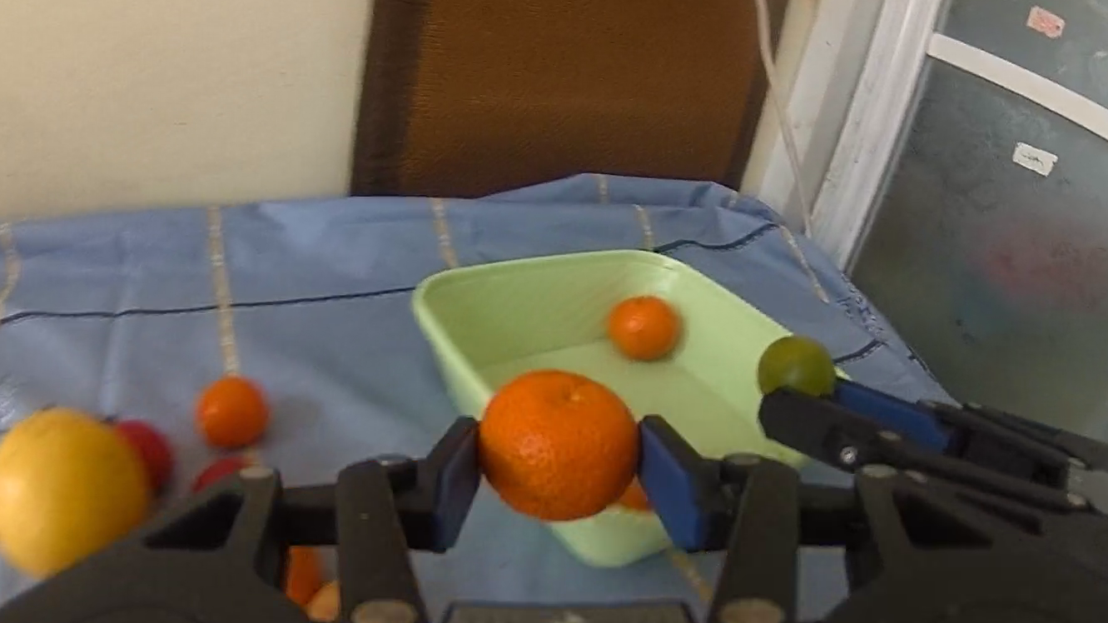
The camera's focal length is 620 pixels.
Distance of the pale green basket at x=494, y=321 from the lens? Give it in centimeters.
32.6 centimeters from the camera.
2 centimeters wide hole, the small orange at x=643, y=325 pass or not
nope
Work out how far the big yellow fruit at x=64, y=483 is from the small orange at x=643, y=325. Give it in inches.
Best guess: 11.4 inches.
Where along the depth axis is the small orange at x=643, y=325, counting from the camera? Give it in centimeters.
That's 34.5 centimeters.
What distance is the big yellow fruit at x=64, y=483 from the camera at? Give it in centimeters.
13.7 centimeters.
